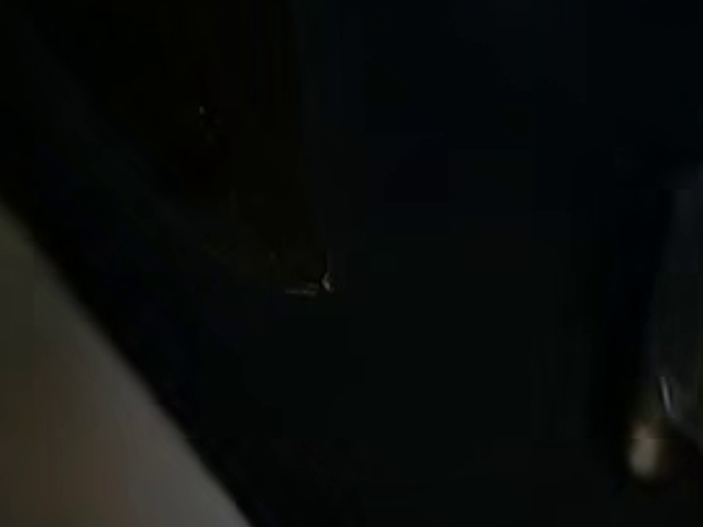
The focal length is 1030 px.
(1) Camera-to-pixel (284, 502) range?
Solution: 60.8 cm
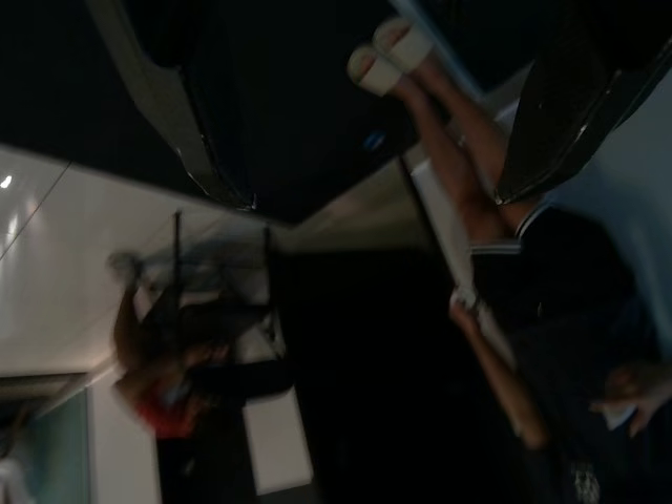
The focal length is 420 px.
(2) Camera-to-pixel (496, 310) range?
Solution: 99.5 cm
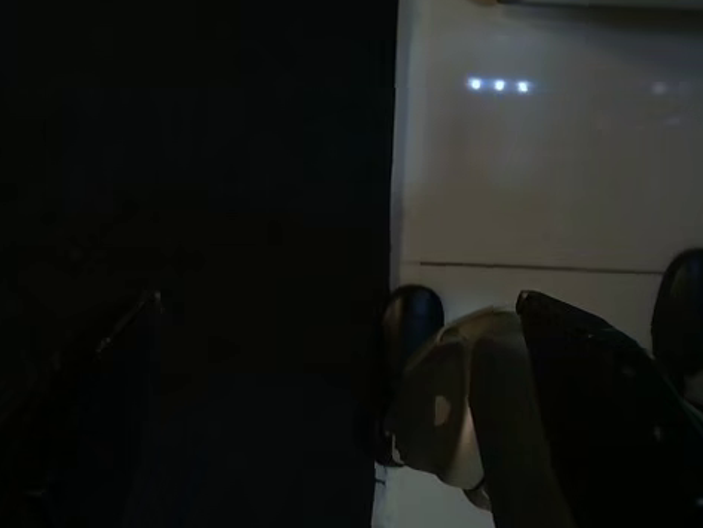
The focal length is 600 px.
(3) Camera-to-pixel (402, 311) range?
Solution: 60.6 cm
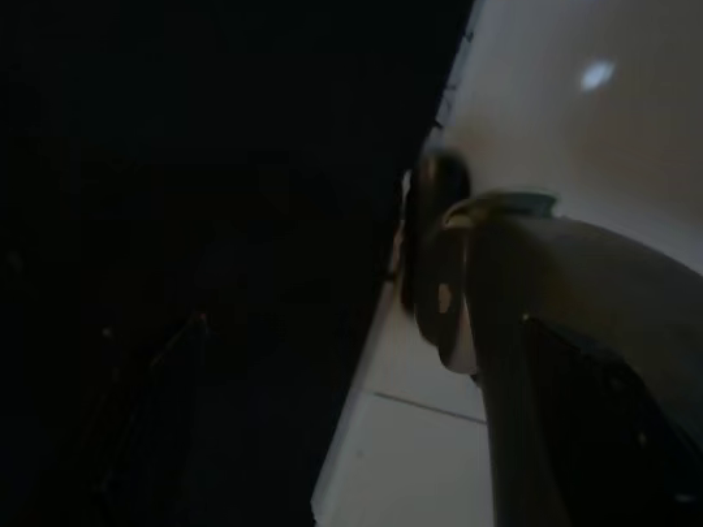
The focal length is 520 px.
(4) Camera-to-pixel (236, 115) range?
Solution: 56.2 cm
